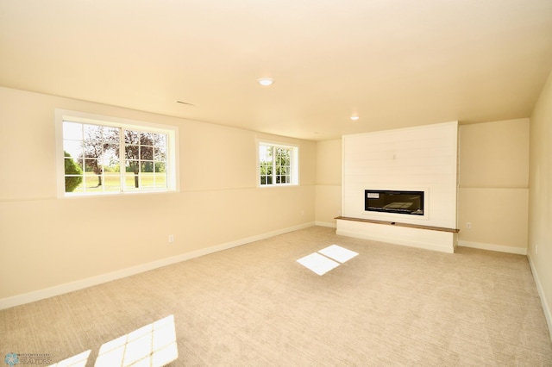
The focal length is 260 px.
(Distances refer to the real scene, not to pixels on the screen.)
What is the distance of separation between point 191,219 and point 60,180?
6.19ft

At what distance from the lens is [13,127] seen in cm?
282

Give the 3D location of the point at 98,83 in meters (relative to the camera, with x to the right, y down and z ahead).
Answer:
(-1.84, -1.05, 2.67)

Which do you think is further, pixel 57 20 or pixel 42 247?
pixel 42 247

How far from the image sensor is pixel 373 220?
5820 mm

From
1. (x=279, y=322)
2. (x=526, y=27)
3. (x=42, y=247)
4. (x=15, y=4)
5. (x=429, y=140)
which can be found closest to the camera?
(x=15, y=4)

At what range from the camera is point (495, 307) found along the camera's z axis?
2.70 m

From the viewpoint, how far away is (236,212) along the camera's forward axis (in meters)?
5.22

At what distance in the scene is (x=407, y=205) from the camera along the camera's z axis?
213 inches

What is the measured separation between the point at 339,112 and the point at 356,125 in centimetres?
119

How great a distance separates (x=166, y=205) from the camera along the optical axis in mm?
4121

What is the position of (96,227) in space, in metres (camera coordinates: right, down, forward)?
(-2.37, 0.59, 3.39)

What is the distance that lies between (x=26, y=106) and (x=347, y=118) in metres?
4.30

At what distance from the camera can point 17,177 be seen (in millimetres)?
2859

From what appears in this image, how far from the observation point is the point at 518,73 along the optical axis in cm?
247

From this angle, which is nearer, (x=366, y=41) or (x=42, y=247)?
(x=366, y=41)

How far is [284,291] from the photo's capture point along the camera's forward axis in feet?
10.2

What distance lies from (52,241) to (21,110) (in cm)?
153

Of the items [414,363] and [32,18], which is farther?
[414,363]

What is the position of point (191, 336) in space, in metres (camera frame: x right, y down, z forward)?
(-0.75, 1.35, 2.26)

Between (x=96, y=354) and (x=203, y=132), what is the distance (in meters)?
3.45

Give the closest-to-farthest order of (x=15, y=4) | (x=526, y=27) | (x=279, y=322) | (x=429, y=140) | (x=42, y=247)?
(x=15, y=4) → (x=526, y=27) → (x=279, y=322) → (x=42, y=247) → (x=429, y=140)

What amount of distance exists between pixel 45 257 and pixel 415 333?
13.3 feet
